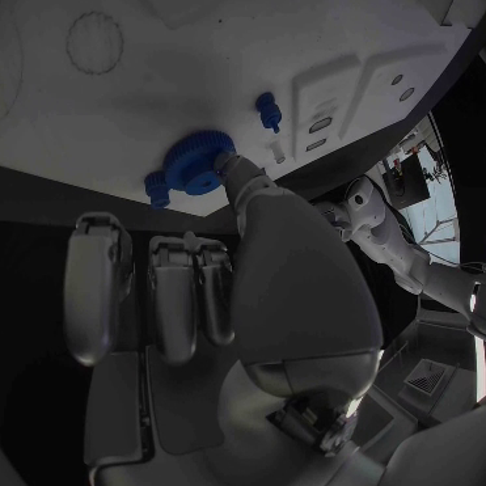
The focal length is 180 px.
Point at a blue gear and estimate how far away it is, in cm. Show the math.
Pixel: (187, 167)
Edge pixels: (184, 190), (210, 132)
Apparent size = sqrt((210 - 184)^2 + (190 - 132)^2) = 64 px
Actual size ≈ 4.4 cm
Depth = focal length * actual size / apparent size = 180 * 4.4 / 64 = 12.4 cm
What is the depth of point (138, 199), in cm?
15.8
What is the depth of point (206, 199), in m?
0.24
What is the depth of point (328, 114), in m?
0.13
